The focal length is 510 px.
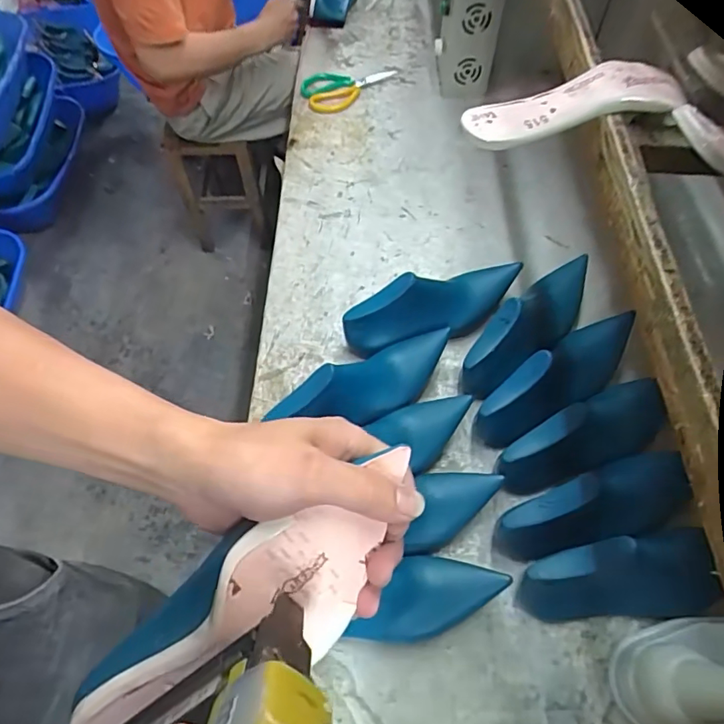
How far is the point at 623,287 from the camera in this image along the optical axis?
701 mm

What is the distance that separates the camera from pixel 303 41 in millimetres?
1163

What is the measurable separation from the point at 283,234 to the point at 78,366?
52.6 cm

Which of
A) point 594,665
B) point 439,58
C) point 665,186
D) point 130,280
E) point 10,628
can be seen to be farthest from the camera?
point 130,280

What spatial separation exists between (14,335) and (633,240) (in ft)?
1.400

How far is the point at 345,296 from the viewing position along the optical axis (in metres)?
0.749

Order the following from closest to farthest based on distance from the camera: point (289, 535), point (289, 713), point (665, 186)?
point (289, 713)
point (289, 535)
point (665, 186)

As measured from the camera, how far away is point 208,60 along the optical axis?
3.316 ft

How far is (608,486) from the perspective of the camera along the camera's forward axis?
20.30 inches

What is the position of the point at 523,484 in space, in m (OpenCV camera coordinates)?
(0.184, 0.140, 0.578)

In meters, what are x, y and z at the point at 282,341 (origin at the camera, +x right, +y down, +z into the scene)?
(-0.111, -0.029, 0.705)

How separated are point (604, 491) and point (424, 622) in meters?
0.221

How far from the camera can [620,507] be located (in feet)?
1.705

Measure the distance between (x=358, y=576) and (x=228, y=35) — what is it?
109.8cm

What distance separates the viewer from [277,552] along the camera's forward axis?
0.266m

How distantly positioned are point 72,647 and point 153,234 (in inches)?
55.60

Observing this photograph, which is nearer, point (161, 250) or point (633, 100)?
point (633, 100)

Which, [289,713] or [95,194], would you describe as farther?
[95,194]

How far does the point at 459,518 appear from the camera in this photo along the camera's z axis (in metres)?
0.550

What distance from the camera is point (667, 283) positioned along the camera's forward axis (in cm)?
33.9

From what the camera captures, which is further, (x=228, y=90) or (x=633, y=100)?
(x=228, y=90)

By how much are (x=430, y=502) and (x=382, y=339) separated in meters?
0.216

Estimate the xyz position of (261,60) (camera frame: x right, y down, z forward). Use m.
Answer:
(-0.246, -0.737, 1.235)
